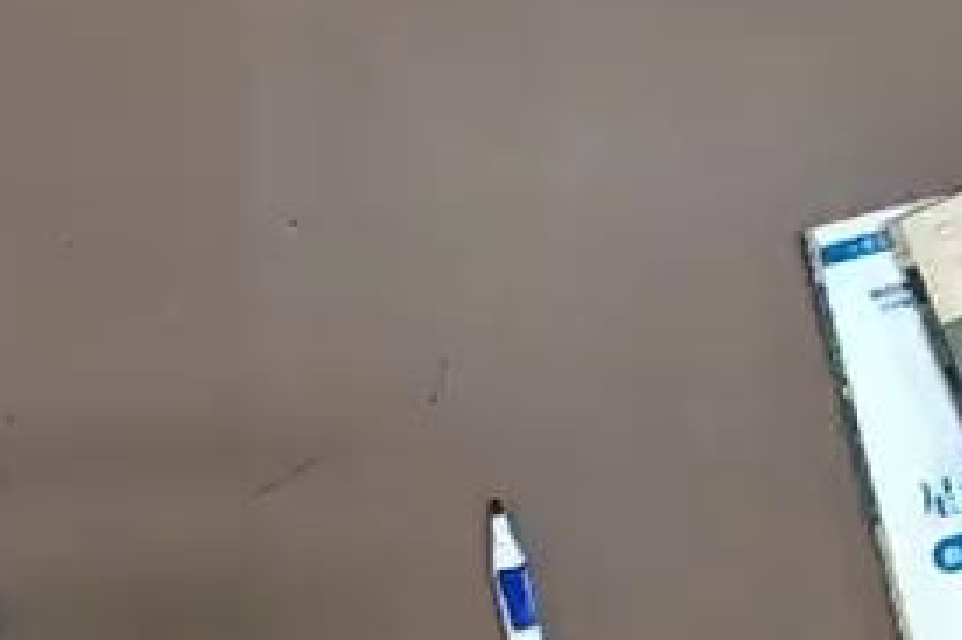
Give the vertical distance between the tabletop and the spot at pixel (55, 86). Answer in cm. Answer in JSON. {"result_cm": 0.0}
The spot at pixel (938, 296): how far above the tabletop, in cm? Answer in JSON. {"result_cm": 2.5}
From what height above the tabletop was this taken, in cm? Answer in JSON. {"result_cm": 61.5}
